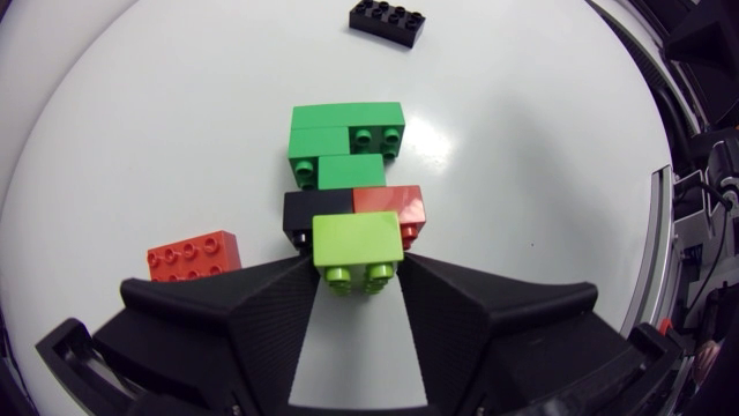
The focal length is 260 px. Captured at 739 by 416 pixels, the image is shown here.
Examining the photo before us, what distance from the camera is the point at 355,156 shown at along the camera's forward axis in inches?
5.04

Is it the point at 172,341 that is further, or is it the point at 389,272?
the point at 389,272

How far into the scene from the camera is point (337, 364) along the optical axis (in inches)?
5.13

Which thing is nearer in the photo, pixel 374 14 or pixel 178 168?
pixel 178 168

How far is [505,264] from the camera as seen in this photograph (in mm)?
151

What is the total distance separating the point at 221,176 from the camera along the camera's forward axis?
164 mm

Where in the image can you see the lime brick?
[359, 236]

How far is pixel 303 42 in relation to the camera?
205 millimetres

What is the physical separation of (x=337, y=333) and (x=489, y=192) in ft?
0.441

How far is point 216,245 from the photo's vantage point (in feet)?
0.426

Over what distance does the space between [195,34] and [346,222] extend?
11.09 inches

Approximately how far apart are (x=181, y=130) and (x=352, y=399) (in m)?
0.231

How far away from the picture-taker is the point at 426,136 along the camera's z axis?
0.177m

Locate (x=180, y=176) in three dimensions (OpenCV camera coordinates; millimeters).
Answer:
(-131, -9, 163)

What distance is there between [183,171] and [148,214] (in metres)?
0.045

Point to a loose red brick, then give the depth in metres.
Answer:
(195, 254), 0.128 metres

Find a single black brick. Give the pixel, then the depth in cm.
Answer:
[389,19], 18.9 cm

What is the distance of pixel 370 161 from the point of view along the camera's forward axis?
127 mm

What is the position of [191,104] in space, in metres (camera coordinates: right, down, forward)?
(-0.141, -0.071, 0.183)
